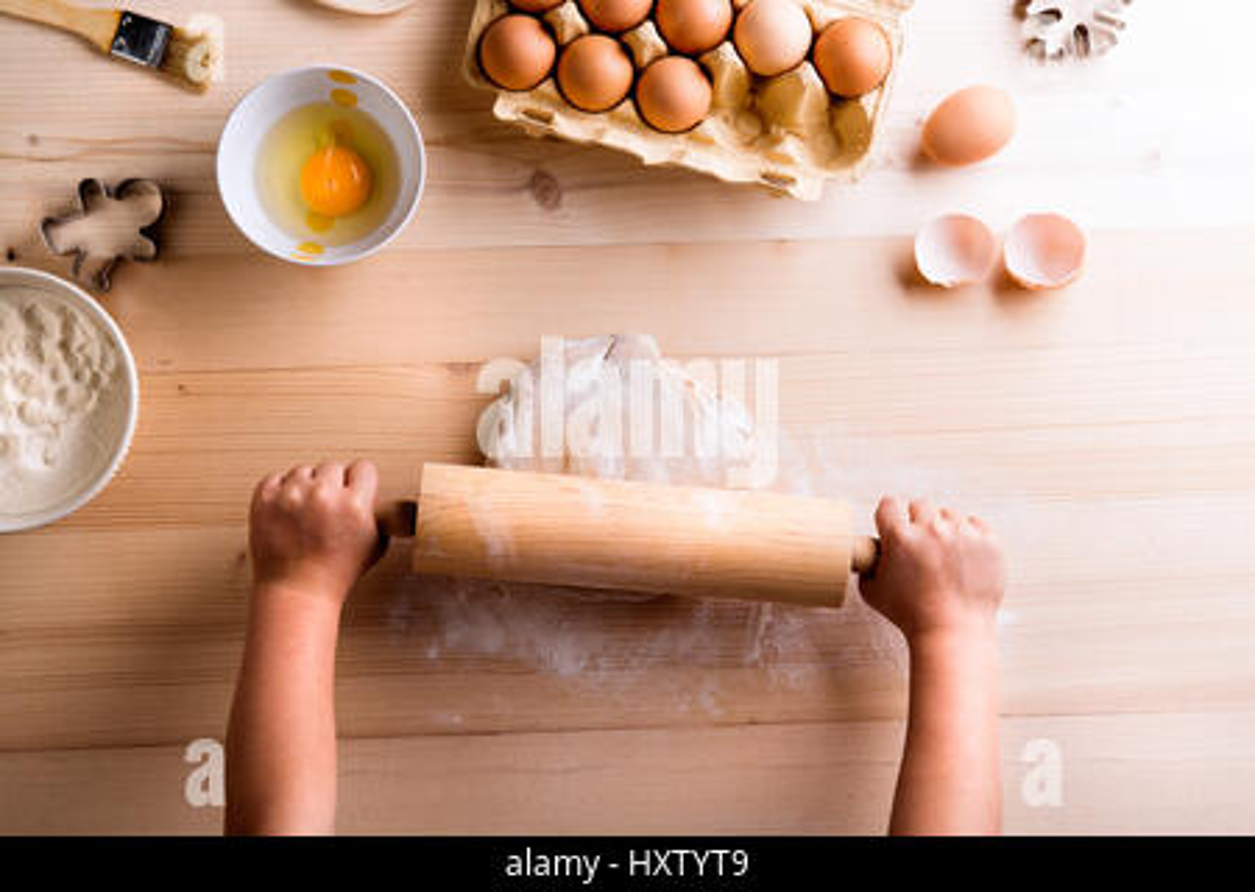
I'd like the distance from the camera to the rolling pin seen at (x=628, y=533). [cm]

Depth: 80.7 centimetres.

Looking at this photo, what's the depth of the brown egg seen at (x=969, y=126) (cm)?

It's 88.2 centimetres away.

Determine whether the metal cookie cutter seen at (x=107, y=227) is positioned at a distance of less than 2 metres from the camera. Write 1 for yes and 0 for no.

1

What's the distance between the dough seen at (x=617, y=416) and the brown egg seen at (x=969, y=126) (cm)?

Roughly 27.1 centimetres in a straight line.

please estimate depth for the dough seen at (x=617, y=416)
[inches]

I'd say 34.9 inches.

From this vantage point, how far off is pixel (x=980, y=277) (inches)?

The camera is 35.6 inches from pixel (x=980, y=277).

